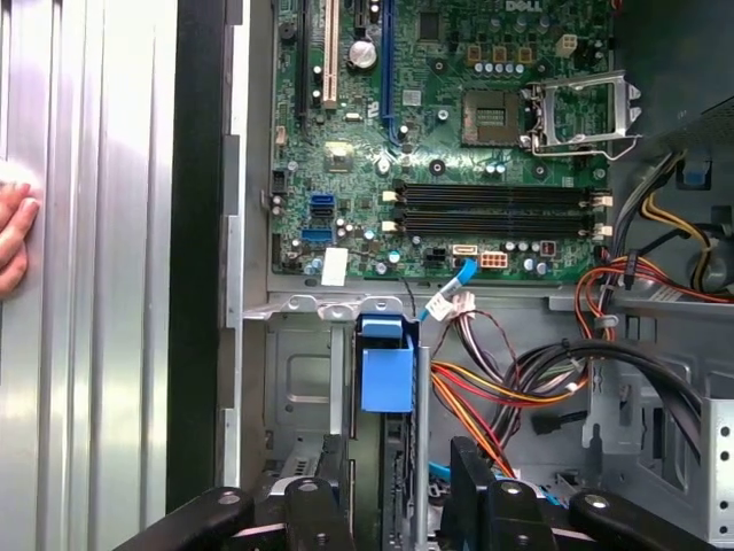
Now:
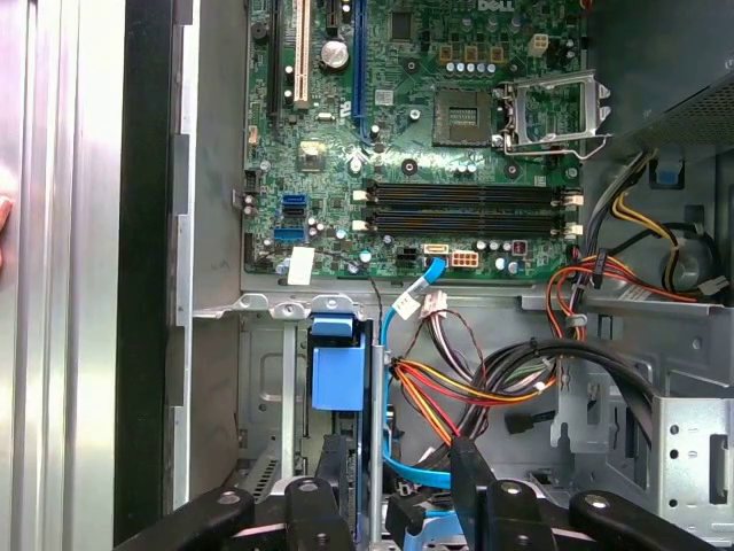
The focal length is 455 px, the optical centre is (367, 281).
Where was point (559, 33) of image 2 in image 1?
[586, 34]
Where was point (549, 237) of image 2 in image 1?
[577, 237]
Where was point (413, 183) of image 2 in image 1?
[441, 183]
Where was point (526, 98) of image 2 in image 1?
[555, 98]
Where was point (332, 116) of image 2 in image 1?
[359, 116]
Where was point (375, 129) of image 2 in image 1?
[404, 129]
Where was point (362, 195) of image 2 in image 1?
[392, 196]
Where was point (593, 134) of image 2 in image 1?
[623, 135]
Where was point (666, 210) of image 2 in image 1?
[694, 211]
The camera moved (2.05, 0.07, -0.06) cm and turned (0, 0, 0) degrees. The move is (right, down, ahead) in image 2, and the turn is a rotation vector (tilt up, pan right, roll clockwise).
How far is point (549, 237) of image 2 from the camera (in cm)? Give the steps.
Match in image 1: (577, 237)
Lens distortion: small
Without the rotation = (577, 237) rotated by (0, 0, 0) degrees = (577, 237)
Shift in x = 577 - 549 = 28 px
Pixels from centre = 577 - 367 = 210 px
Depth = (focal length · move right - pixels from centre · move ahead) / shift = (455 · 2.05 - 210 · (-0.06)) / 28 = (932.75 - (-12.6)) / 28 = 945.35 / 28 = 33.8 cm
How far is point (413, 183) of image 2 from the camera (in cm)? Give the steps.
Match in image 1: (441, 183)
Lens distortion: small
Without the rotation = (441, 183) rotated by (0, 0, 0) degrees = (441, 183)
Shift in x = 441 - 413 = 28 px
Pixels from centre = 441 - 367 = 74 px
Depth = (focal length · move right - pixels from centre · move ahead) / shift = (455 · 2.05 - 74 · (-0.06)) / 28 = (932.75 - (-4.44)) / 28 = 937.19 / 28 = 33.5 cm
